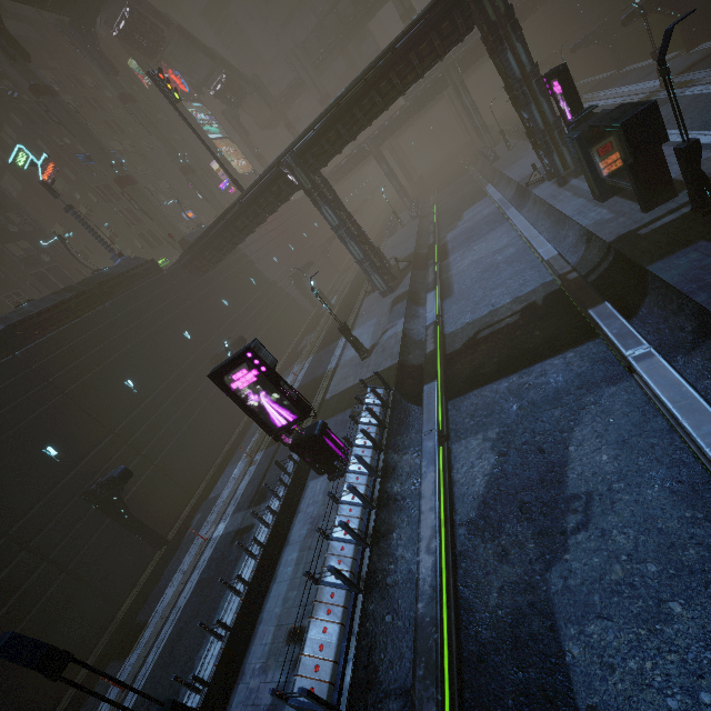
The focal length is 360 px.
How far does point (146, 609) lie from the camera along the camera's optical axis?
15.2 metres

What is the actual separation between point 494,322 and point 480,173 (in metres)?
35.6

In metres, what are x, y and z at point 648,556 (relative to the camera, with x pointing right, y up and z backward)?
(5.77, -3.95, -7.00)

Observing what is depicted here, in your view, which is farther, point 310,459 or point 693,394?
point 310,459

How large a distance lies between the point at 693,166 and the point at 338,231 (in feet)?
63.1

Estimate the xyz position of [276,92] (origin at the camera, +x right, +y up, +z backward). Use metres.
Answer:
(-16.86, 55.75, -75.44)

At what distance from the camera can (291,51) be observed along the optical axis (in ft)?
187

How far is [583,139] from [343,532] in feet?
62.4

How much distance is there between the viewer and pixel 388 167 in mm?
54250

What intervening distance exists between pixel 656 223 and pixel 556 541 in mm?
12258

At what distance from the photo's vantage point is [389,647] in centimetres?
836

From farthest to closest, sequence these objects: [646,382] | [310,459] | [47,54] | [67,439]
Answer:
[47,54] → [67,439] → [310,459] → [646,382]

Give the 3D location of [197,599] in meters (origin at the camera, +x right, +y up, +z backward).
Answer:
(-5.98, -9.21, -13.43)

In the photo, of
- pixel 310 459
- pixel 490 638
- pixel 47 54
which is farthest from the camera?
pixel 47 54

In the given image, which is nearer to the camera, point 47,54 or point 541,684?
point 541,684

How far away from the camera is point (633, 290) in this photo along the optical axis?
12273 mm

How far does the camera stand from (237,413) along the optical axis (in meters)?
27.4

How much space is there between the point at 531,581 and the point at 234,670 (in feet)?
26.8

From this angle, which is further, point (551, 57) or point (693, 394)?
point (551, 57)

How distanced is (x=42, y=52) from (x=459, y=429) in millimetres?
63178

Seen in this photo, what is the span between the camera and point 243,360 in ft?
37.5

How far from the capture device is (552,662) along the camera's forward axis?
670 centimetres

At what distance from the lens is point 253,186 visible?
2516 cm
